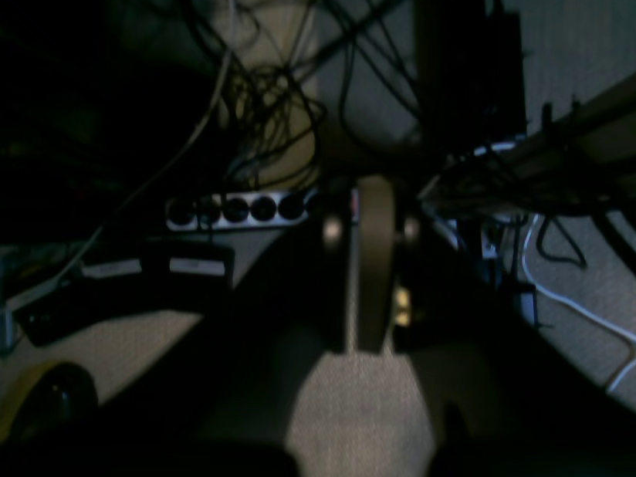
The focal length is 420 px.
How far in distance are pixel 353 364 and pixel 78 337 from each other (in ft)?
1.530

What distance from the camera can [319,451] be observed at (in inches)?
26.91

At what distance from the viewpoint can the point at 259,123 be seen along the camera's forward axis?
708mm

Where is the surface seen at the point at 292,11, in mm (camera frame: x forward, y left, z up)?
(698, 41, 378)

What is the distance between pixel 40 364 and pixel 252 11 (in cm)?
69.6

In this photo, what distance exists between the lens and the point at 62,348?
2.511 feet

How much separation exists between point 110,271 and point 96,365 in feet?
0.574

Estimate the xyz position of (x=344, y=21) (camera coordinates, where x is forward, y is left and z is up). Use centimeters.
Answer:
(68.0, -4.5, 35.8)

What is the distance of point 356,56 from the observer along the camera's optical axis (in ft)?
2.224

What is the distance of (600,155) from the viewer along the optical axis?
20.7 centimetres

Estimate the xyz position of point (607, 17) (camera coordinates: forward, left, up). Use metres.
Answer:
(0.591, -0.449, 0.344)

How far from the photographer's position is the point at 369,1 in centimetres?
66.9

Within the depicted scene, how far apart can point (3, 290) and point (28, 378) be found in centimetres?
16.1

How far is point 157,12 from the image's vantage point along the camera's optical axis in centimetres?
72.8

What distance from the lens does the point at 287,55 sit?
27.55 inches

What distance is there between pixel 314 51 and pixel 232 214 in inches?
11.82

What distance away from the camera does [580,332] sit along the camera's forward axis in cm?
60.6

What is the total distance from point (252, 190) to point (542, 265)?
1.575 ft
